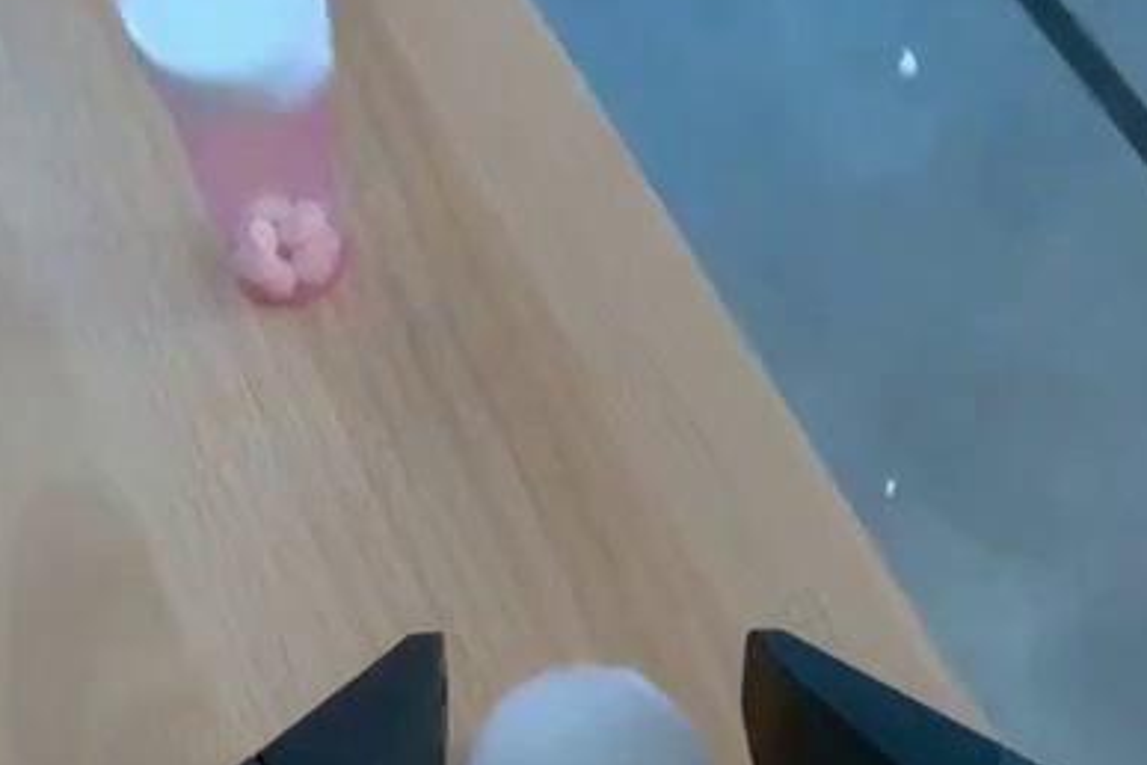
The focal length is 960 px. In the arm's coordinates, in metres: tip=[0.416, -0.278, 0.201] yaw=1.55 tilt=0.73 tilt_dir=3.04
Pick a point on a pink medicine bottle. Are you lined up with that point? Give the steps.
Pink medicine bottle: pixel (226, 28)
Where the gripper would land if lowered straight down: (558, 735)
Offset right in the picture ≈ -0.051 m
Offset up in the picture ≈ 0.080 m
Picture right, in the arm's axes = (cos(yaw), sin(yaw)) = (cos(1.55), sin(1.55)) = (0.021, 1.000)
Picture up, in the arm's axes = (-sin(yaw), cos(yaw)) = (-1.000, 0.021)
Move = offset right × picture right + offset up × picture up = -0.051 × (0.021, 1.000) + 0.080 × (-1.000, 0.021) = (-0.081, -0.049) m
Goal = tip + move = (0.416, -0.278) + (-0.081, -0.049) = (0.335, -0.327) m
Length of the move = √((-0.081)² + (-0.049)²) = 0.095 m
Lined up (within 0.02 m)? 0.095 ≥ 0.02, so no
